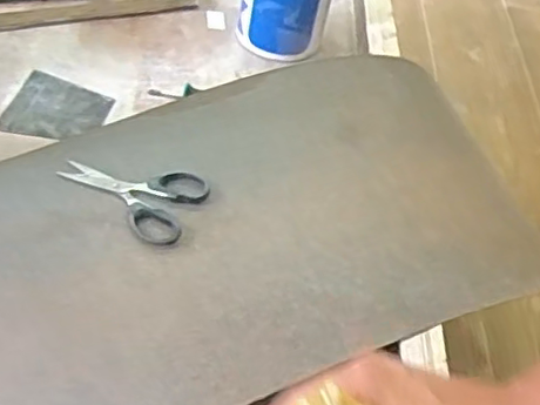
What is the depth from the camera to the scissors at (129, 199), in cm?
61.0
